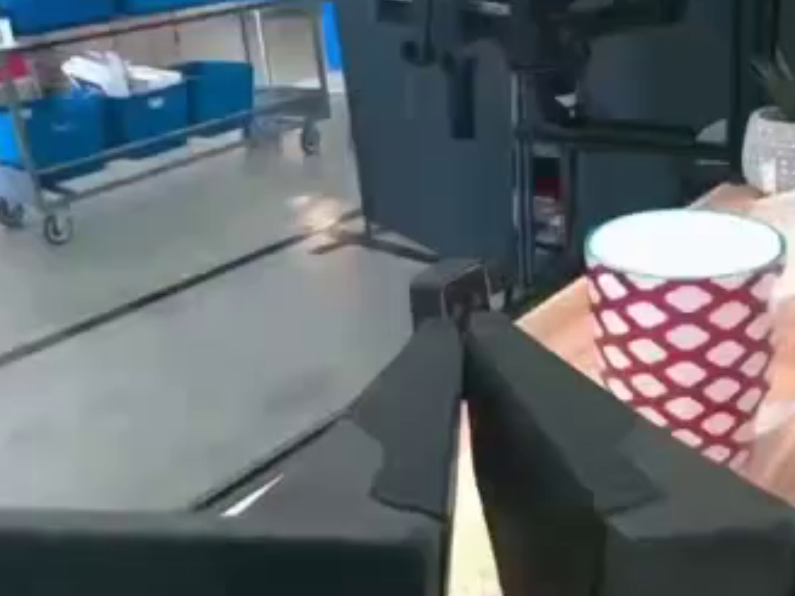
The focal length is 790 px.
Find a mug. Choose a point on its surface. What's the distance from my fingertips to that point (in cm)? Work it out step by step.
Where the fingertips would meet: at (459, 343), depth ≈ 10.9 cm
Mug: at (679, 352), depth ≈ 32.8 cm
Ahead = object depth - fingertip depth = 32.8 - 10.9 = 21.9 cm
Right of the fingertips ≈ 11.4 cm
Down from the fingertips ≈ 4.1 cm
Straight-line distance = √(ahead² + right² + down²) = √(21.9² + 11.4² + 4.1²) = 25.0 cm
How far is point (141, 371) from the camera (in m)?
2.049
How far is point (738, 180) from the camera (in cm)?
72.6
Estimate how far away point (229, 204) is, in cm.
316.4
